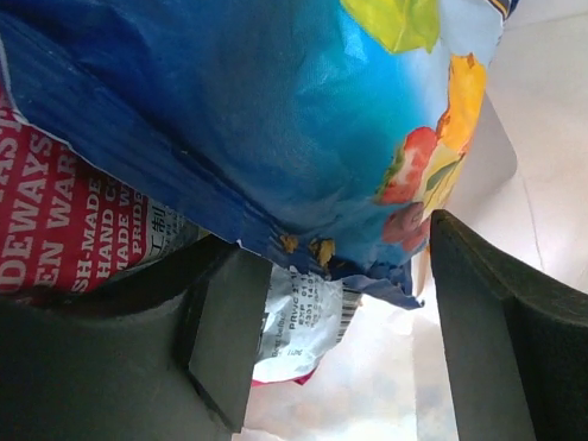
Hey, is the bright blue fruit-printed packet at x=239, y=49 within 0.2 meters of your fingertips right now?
Yes.
